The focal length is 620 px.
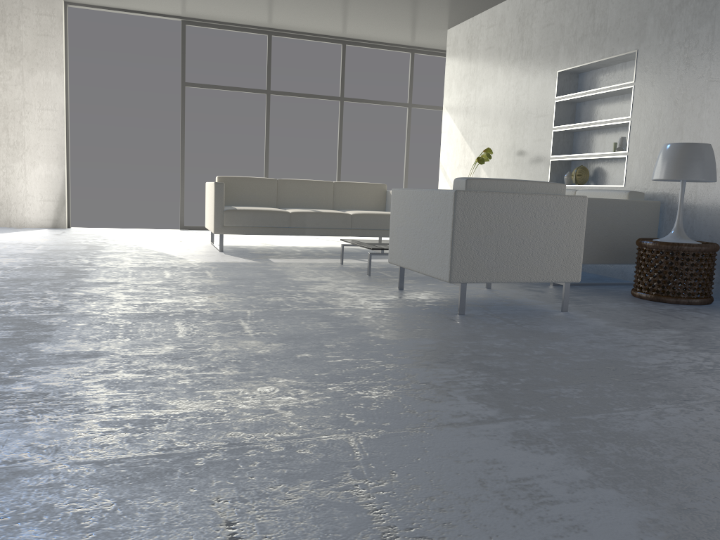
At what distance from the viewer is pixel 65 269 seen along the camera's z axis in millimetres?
3905

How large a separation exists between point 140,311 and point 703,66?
3702 millimetres

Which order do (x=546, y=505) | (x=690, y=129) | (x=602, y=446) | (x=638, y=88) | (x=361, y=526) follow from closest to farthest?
(x=361, y=526) → (x=546, y=505) → (x=602, y=446) → (x=690, y=129) → (x=638, y=88)

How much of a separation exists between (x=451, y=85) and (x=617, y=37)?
8.92 ft

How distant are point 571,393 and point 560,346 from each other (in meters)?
0.60

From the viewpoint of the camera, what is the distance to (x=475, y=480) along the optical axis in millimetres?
1256

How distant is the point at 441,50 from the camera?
27.5 feet

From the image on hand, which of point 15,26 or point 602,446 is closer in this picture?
point 602,446

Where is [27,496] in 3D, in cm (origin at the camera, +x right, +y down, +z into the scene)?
(-60, 40, 112)

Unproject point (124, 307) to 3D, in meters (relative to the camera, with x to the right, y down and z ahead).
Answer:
(-1.06, 0.17, 2.82)

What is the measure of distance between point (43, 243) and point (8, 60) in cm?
262

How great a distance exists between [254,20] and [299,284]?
188 inches

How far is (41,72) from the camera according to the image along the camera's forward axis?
6.80m

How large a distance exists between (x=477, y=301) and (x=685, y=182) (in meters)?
1.51

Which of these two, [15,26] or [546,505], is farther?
[15,26]

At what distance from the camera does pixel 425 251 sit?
3.18m

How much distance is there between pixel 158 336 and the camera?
2.32m

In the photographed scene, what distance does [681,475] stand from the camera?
132cm

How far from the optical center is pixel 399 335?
2.50 m

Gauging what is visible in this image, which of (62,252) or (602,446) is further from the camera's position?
(62,252)

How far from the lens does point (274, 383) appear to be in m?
1.82

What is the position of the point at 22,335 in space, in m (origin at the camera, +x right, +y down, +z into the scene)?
(-1.21, 0.24, 2.24)

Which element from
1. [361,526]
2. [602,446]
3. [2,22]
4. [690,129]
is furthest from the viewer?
[2,22]
